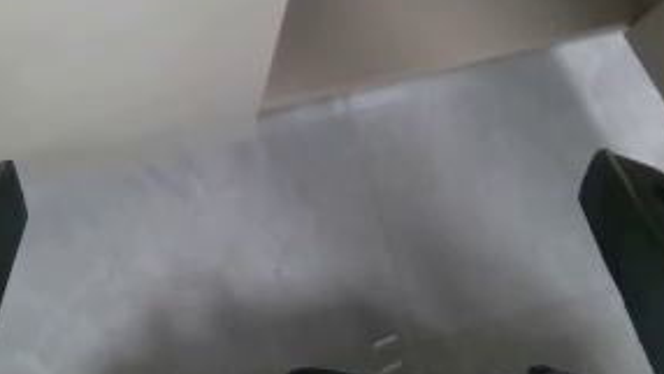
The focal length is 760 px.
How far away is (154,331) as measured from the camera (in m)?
0.704

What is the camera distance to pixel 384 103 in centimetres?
80.6

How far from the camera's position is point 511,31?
2.300 ft

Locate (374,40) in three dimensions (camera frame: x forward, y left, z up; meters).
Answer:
(0.667, -0.034, 0.125)

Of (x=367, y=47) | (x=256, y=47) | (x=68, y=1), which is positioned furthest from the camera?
(x=367, y=47)

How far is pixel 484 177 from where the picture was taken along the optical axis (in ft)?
2.665

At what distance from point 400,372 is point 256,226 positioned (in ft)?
0.660

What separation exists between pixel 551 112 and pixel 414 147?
0.158m

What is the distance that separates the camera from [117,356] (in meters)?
0.691

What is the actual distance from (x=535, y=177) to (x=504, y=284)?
0.391 feet

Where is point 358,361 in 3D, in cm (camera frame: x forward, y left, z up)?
(74.2, -2.4, -17.0)

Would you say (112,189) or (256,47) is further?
(112,189)

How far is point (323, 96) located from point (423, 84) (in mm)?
190

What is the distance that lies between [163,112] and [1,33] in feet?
0.672

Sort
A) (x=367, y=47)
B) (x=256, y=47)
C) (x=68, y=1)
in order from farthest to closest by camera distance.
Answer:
1. (x=367, y=47)
2. (x=256, y=47)
3. (x=68, y=1)

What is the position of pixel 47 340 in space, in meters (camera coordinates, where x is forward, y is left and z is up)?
(0.679, 0.266, -0.143)

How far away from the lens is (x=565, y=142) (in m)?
0.839

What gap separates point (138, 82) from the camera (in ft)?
1.601

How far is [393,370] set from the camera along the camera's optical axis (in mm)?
748

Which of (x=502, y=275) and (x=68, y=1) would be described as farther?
(x=502, y=275)

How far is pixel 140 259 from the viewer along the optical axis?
71.5 centimetres

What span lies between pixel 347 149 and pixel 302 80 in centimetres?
15.5

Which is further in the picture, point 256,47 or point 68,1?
point 256,47
